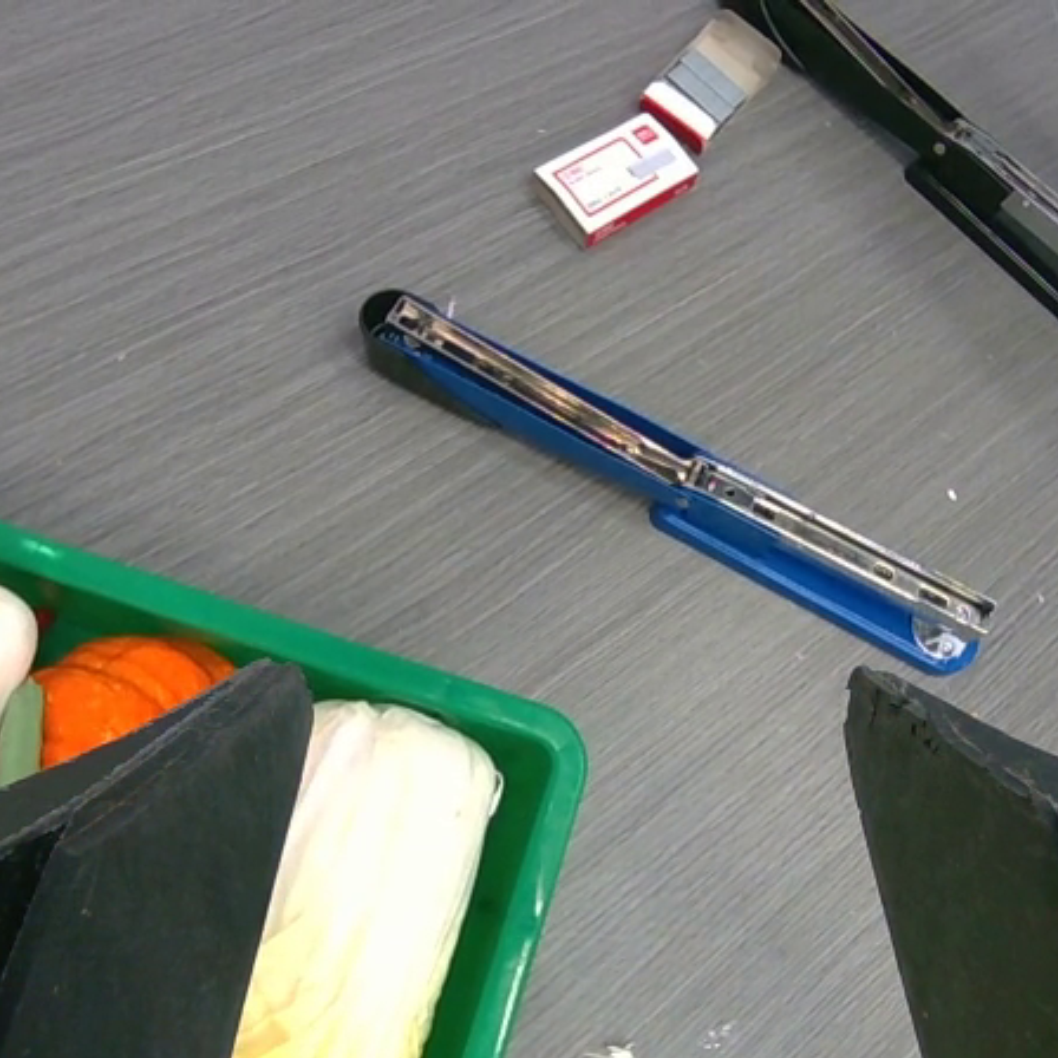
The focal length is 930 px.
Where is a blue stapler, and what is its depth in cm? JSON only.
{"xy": [747, 525], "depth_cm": 37.3}
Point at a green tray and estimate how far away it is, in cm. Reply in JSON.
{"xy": [102, 596], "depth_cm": 26.9}
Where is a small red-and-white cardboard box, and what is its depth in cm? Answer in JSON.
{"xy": [617, 178], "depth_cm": 41.5}
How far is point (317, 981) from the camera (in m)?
0.238
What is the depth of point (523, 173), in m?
0.419
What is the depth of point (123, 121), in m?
0.377
